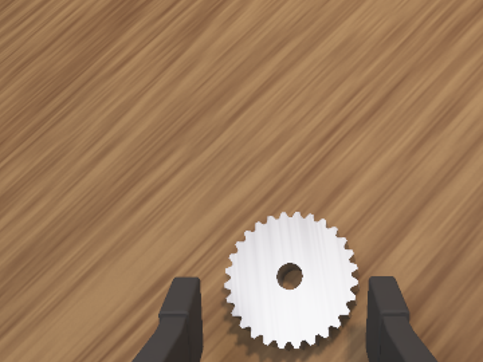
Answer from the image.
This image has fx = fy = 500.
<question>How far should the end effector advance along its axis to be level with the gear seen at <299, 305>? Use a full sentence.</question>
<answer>The axial distance from the jaws to the gear seen at <299, 305> is 0.4 in.</answer>
